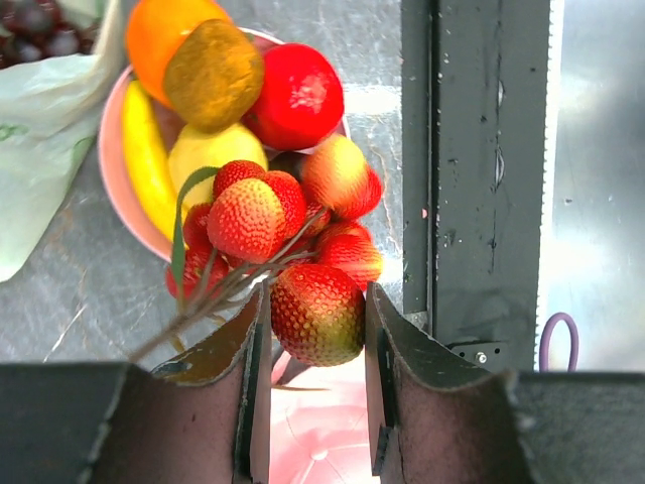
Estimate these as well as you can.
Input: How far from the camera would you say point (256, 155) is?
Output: Roughly 286 mm.
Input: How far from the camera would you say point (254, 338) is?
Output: Roughly 95 mm.
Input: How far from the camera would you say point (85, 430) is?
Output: Roughly 30 mm.
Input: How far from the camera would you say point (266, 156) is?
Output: Roughly 307 mm.
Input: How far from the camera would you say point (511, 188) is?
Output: Roughly 394 mm.
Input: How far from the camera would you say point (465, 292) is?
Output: Roughly 402 mm.
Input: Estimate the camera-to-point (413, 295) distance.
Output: About 406 mm.
